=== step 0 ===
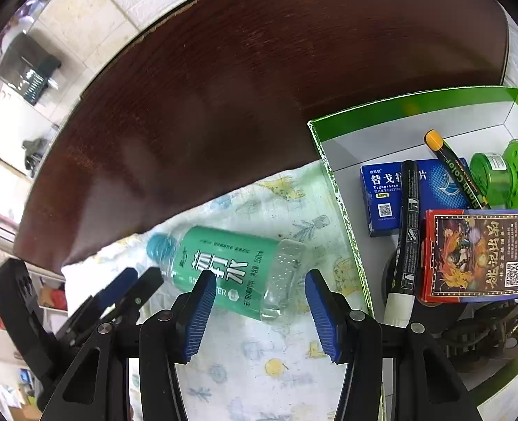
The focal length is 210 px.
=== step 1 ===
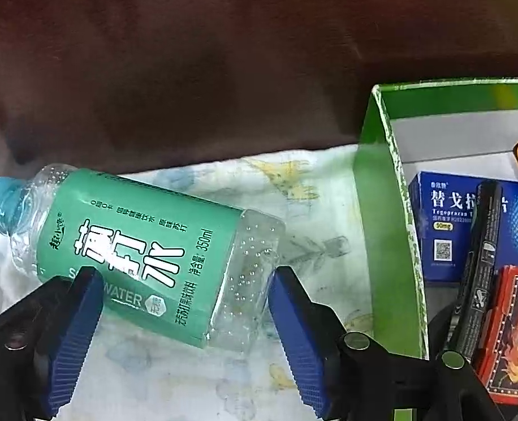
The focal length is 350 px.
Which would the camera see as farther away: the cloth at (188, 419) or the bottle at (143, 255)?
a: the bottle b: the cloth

b

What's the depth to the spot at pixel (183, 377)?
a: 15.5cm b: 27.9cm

a

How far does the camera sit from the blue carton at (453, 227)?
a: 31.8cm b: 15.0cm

b

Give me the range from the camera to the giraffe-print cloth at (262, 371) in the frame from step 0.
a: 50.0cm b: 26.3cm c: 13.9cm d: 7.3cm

c

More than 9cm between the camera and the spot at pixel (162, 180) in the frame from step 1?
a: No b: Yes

b

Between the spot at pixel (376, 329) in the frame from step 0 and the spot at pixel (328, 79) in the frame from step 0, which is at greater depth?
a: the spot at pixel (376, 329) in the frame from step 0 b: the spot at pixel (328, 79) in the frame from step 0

b

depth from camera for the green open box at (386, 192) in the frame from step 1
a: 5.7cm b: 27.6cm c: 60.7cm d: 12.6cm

d

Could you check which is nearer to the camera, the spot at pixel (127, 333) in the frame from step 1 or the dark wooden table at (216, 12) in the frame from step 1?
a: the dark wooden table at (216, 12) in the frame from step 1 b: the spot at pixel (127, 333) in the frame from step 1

a

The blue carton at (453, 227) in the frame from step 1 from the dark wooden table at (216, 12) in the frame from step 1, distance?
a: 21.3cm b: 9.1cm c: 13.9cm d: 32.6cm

c

